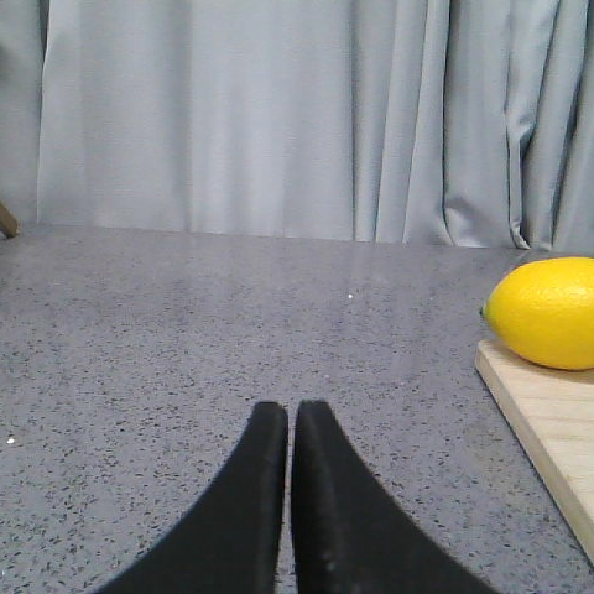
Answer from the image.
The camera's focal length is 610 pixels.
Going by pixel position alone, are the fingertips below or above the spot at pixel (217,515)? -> Above
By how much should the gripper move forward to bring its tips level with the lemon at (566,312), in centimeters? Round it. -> Approximately 21 cm
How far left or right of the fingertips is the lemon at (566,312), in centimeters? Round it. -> Right 15 cm
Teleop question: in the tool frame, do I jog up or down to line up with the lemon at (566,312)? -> Down
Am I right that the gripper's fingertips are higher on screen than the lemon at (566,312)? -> No
